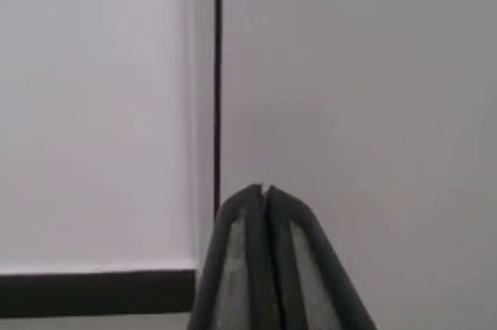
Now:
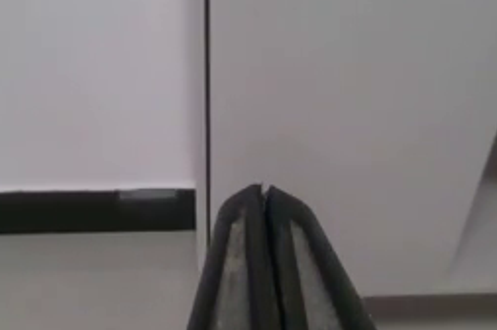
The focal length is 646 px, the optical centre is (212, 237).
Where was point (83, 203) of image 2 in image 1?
[65, 288]
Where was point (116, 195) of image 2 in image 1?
[107, 277]
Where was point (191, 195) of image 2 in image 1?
[191, 274]
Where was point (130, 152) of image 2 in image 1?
[119, 232]
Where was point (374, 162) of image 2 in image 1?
[427, 300]
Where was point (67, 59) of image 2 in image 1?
[42, 133]
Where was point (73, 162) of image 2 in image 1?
[53, 243]
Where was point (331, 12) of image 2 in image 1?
[384, 134]
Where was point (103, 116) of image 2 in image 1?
[86, 194]
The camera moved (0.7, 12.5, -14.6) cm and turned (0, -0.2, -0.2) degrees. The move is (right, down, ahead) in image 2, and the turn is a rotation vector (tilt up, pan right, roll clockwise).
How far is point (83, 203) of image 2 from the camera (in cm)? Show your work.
In image 1: (65, 288)
Lens distortion: small
Without the rotation = (65, 288) rotated by (0, 0.2, 0.2) degrees = (67, 287)
Shift in y = 287 − 203 = 84 px
Pixels from centre = 287 − 237 = 50 px
Depth = (focal length × move down − pixels from centre × move ahead) ÷ shift = (646 × 12.5 − 50 × (-14.6)) ÷ 84 = (8075 − (-730)) ÷ 84 = 8805 ÷ 84 = 104.8 cm
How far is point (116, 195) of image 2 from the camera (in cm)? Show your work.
In image 1: (107, 277)
Lens distortion: small
Without the rotation = (107, 277) rotated by (0, 0.2, 0.2) degrees = (109, 277)
Shift in y = 277 − 195 = 82 px
Pixels from centre = 277 − 237 = 40 px
Depth = (focal length × move down − pixels from centre × move ahead) ÷ shift = (646 × 12.5 − 40 × (-14.6)) ÷ 82 = (8075 − (-584)) ÷ 82 = 8659 ÷ 82 = 105.6 cm
